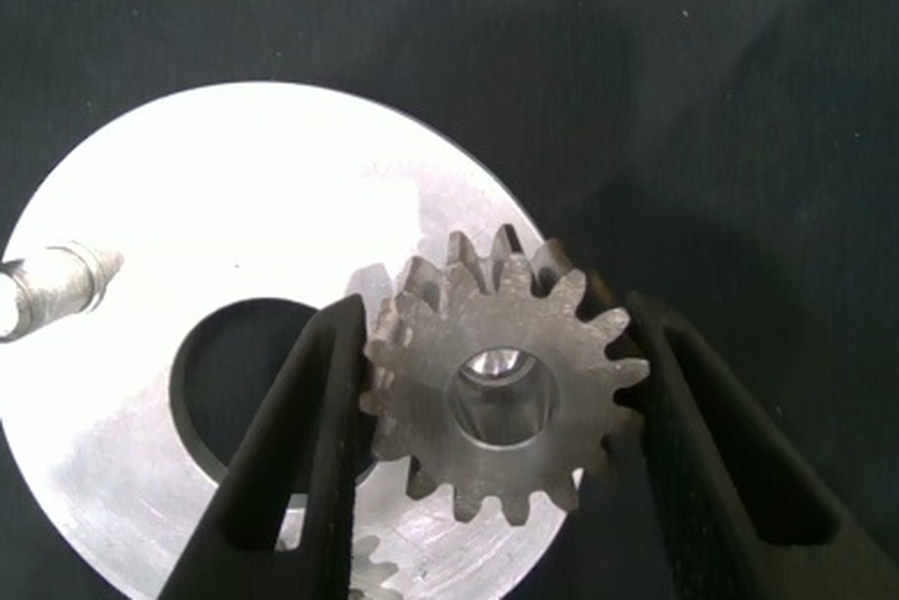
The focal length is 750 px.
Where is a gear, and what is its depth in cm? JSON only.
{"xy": [462, 414], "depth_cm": 10.8}
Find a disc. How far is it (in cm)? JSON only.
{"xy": [261, 190], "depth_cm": 15.1}
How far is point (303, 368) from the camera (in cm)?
9.9
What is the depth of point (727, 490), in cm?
8.2
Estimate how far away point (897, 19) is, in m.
0.135
